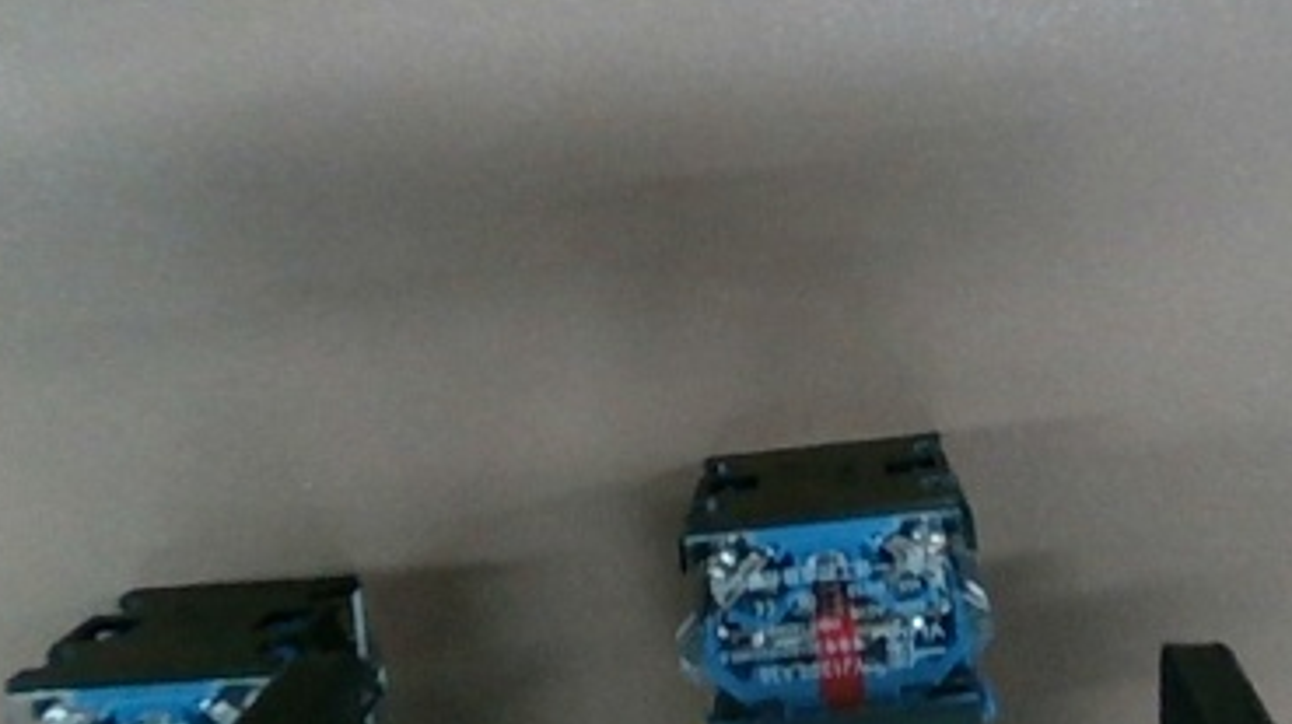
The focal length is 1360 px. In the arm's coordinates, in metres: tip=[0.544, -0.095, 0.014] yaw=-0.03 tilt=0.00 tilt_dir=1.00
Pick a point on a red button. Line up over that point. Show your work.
Red button: at (838, 648)
Where the gripper would land: (762, 673)
Offset right in the image ≈ 0.010 m
Offset up in the image ≈ 0.004 m
Image right, in the arm's axes = (cos(yaw), sin(yaw)) = (cos(-0.03), sin(-0.03)) = (1.000, -0.030)
Image up, in the arm's axes = (-sin(yaw), cos(yaw)) = (0.030, 1.000)
Move = offset right × image right + offset up × image up = 0.010 × (1.000, -0.030) + 0.004 × (0.030, 1.000) = (0.010, 0.004) m
Target = tip + move = (0.544, -0.095) + (0.010, 0.004) = (0.554, -0.091) m
Length of the move = √(0.010² + 0.004²) = 0.011 m
Already lined up (within 0.02 m)? 0.011 < 0.02, so yes
